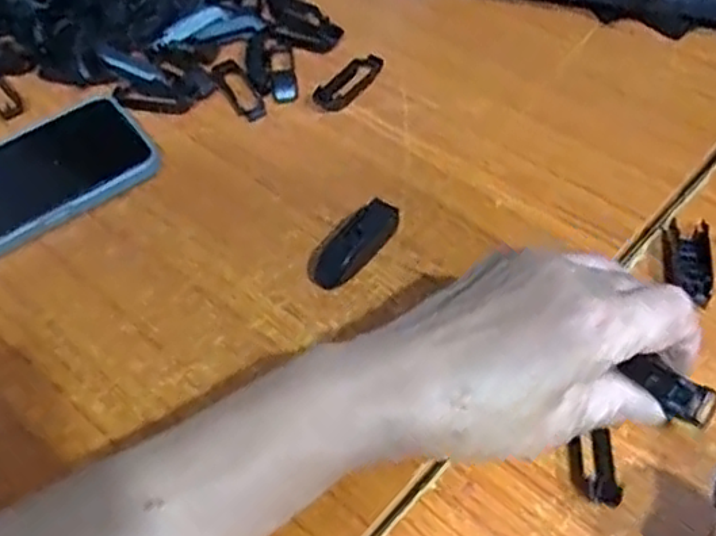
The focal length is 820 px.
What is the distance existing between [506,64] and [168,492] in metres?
0.359

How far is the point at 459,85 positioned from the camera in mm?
518

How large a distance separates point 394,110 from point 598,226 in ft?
0.474

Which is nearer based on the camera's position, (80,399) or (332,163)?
(80,399)

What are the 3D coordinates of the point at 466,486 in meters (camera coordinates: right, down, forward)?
(0.046, 0.092, 0.345)

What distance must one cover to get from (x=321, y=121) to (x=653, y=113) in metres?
0.197

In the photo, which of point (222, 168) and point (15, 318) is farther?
point (222, 168)

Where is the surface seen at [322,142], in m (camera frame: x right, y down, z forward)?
(-0.021, -0.074, 0.492)

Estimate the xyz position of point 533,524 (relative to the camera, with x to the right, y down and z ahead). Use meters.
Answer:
(0.072, 0.105, 0.334)

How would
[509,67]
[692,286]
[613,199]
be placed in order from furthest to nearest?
1. [509,67]
2. [613,199]
3. [692,286]

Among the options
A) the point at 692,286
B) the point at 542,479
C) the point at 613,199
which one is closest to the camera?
the point at 542,479

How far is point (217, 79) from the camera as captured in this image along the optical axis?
52.3 centimetres

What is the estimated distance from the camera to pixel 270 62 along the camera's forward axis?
0.529m

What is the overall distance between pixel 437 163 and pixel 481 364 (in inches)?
7.94

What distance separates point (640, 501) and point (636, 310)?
0.092m

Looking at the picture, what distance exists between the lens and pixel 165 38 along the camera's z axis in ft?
1.729

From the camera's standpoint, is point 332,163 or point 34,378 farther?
point 332,163

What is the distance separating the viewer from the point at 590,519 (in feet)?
1.089

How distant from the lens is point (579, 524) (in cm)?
33.1

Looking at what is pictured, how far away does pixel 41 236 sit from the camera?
1.470 ft

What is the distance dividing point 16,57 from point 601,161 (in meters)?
0.383

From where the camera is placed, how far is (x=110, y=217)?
0.463 meters

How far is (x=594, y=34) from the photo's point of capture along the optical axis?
53.6cm
